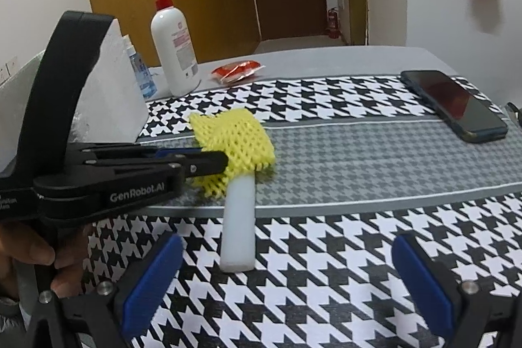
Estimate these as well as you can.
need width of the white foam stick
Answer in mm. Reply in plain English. Close to 23 millimetres.
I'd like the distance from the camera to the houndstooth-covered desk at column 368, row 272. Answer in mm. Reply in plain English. It's about 135 millimetres away.
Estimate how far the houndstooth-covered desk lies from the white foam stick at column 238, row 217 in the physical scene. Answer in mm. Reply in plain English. Straight line: 92 millimetres.
